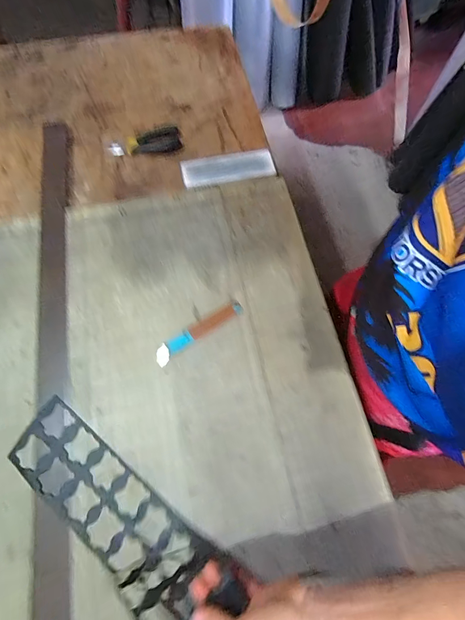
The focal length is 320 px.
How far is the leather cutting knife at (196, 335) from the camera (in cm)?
50.5
